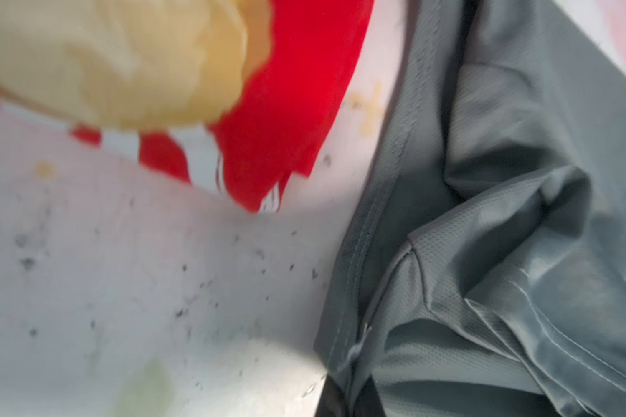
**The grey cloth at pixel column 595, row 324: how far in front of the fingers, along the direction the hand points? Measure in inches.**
2.2

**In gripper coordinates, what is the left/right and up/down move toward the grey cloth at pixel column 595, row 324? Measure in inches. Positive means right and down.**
5.8, 1.6

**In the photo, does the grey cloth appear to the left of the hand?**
no

